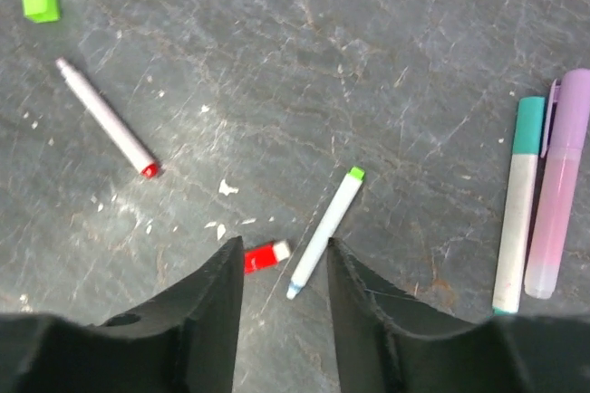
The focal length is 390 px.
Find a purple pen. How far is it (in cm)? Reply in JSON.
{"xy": [570, 95], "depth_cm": 19.3}
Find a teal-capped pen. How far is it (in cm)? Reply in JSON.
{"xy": [517, 215], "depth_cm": 20.9}
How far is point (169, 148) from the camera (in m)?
0.22
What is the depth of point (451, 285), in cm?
22.3
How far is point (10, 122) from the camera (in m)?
0.23
